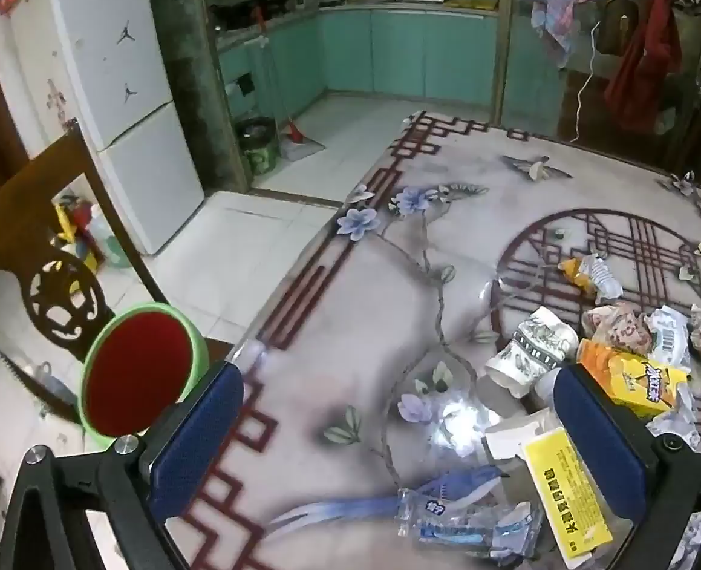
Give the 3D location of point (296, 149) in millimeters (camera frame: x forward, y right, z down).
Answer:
(2097, -336, -800)

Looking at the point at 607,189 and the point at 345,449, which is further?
the point at 607,189

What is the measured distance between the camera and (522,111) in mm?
1076

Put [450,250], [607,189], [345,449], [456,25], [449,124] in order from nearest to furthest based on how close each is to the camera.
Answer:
[345,449], [450,250], [607,189], [449,124], [456,25]

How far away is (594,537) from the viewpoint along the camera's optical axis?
0.18 m

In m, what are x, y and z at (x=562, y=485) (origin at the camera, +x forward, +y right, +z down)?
(0.216, 0.153, 0.157)

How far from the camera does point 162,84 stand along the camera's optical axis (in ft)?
4.51

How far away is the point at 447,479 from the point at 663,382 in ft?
0.75

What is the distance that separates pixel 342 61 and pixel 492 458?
291.0 centimetres

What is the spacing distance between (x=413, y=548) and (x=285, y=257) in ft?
4.60

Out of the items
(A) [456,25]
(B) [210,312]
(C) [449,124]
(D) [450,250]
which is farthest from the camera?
(A) [456,25]

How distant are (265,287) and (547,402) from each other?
127.8 centimetres

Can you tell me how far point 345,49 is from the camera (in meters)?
2.41

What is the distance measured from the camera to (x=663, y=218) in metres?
0.45

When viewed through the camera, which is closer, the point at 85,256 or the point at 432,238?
the point at 432,238

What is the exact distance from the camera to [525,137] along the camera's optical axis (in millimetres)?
637

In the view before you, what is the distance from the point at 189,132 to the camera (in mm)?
1771

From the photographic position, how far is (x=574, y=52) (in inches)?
31.52

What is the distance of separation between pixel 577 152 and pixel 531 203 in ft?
0.78

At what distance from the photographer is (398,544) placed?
0.25 meters

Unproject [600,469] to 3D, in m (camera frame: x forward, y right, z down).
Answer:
(0.069, 0.060, 0.048)

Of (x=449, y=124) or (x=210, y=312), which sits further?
(x=210, y=312)

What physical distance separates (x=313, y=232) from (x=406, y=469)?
143.3 cm
